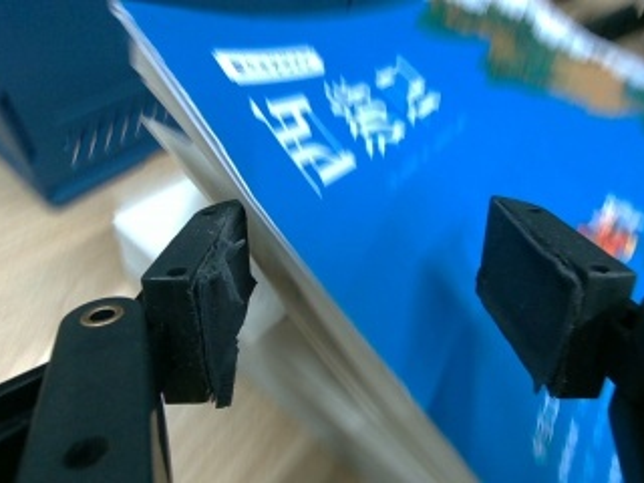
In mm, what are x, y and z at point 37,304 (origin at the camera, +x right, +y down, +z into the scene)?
(-90, 20, 140)

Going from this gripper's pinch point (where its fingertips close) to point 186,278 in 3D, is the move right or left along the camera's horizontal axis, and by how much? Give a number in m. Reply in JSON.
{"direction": "left", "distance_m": 0.029}

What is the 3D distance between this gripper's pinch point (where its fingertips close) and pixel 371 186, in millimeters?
18

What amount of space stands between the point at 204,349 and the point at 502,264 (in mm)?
58

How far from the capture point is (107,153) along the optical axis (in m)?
0.165

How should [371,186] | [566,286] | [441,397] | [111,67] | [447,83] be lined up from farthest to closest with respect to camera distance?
1. [447,83]
2. [111,67]
3. [371,186]
4. [441,397]
5. [566,286]

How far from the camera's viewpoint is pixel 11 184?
0.166 m

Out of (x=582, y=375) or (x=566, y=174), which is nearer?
(x=582, y=375)

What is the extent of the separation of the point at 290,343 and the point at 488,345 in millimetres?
62

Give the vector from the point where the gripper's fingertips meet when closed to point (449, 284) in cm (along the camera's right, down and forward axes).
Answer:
(2.3, 1.5, 0.1)

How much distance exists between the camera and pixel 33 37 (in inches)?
4.75

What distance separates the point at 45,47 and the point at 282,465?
135 mm

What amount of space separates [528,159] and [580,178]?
22 mm

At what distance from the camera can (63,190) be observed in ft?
0.522

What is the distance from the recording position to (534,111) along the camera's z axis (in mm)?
177

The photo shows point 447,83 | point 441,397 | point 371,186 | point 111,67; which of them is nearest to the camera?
point 441,397

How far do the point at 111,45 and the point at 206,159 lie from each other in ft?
0.212

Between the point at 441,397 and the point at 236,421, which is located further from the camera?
the point at 236,421

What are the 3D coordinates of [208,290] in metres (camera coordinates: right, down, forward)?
(-0.019, 0.008, 0.073)

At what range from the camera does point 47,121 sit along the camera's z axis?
13.9 cm

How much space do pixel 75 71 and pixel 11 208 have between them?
5.9 cm

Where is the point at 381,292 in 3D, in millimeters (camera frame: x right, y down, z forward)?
(14, 12, 102)

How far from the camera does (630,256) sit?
141mm

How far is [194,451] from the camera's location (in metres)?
0.122

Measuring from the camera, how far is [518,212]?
0.085 meters

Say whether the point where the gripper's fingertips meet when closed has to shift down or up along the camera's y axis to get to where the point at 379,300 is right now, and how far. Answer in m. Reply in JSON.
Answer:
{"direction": "down", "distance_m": 0.018}

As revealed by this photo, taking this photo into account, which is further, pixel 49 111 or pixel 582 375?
pixel 49 111
